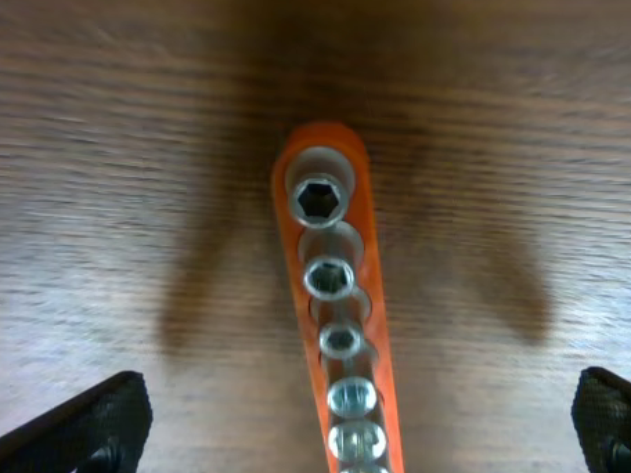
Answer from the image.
I want the depth gap: how far behind pixel (273, 90) is pixel (292, 411)?

About 1.3 inches.

depth of pixel (187, 87)

About 3.1 inches.

What's the depth to pixel (49, 274)?

About 3.9 inches.

How far from the camera would you say pixel (444, 161) is?

About 3.2 inches.

How far does pixel (234, 15) lie from the point of view of this shot?

About 2.9 inches.

How far does the camera sit from pixel (148, 212)?

About 3.6 inches.

